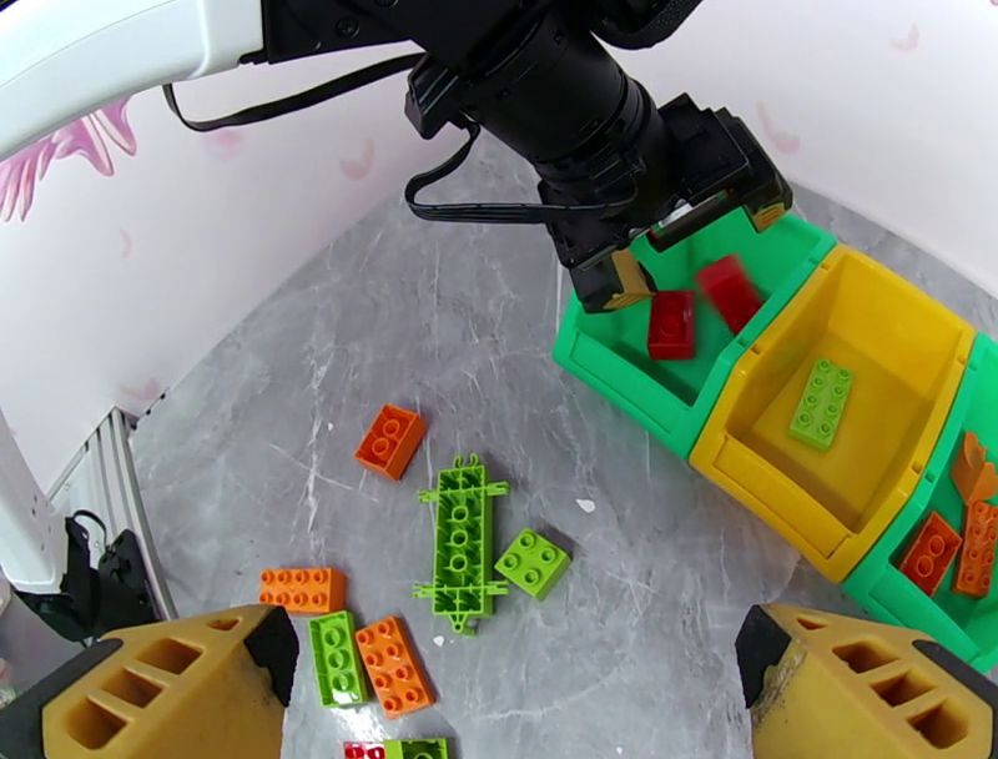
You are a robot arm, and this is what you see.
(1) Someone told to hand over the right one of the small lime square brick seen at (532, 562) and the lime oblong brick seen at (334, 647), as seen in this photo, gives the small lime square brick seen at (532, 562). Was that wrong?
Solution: No.
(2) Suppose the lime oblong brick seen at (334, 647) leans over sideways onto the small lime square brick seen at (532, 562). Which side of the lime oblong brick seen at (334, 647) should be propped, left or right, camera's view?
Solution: Right.
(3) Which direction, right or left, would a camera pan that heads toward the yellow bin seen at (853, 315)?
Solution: Right.
